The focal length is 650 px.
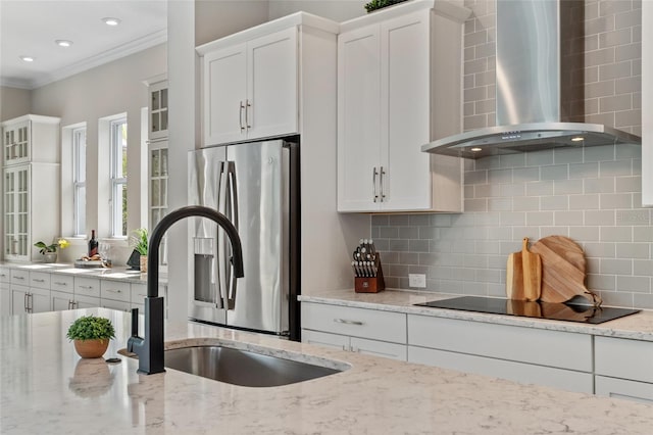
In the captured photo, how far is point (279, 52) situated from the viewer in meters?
3.77

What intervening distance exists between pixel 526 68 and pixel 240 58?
1.78 meters

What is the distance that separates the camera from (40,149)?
766 cm

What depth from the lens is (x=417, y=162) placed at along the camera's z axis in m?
3.42

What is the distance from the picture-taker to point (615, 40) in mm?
3029

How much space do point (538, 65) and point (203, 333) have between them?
6.37 ft

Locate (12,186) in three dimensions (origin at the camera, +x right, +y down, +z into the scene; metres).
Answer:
(-3.85, -0.38, 8.00)

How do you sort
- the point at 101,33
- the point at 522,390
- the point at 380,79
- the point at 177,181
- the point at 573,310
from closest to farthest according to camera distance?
the point at 522,390
the point at 573,310
the point at 380,79
the point at 177,181
the point at 101,33

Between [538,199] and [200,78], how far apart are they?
7.50 ft

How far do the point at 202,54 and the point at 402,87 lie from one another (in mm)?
1474

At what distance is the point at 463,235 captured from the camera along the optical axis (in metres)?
3.60

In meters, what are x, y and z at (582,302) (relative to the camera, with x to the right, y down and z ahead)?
(1.21, 0.40, 3.07)

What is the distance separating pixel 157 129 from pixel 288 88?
2.25m

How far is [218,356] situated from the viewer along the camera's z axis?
6.93 ft

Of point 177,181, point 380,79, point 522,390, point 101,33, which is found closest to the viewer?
point 522,390

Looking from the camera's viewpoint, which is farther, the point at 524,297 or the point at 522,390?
the point at 524,297

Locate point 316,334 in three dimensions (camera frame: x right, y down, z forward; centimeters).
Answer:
(-5, 63, 353)

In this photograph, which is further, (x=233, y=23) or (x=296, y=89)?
(x=233, y=23)

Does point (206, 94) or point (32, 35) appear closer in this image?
point (206, 94)

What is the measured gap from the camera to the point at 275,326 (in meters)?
3.62

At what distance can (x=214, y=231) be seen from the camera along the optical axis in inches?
154

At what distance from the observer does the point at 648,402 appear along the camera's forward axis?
233 centimetres

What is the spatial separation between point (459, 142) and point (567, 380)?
46.0 inches
